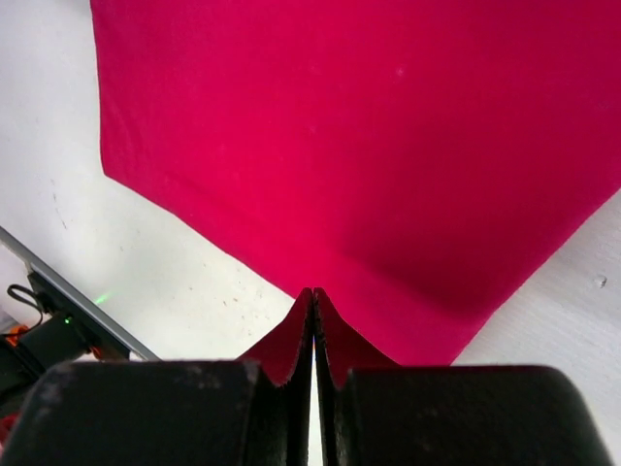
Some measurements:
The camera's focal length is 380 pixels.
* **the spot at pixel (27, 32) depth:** 247 mm
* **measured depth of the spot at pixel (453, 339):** 164 mm
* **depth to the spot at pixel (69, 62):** 239 mm
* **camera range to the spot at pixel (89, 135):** 269 mm
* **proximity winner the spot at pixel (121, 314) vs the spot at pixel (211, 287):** the spot at pixel (211, 287)
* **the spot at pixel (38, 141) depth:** 319 mm
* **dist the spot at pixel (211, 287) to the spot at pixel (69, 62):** 173 mm
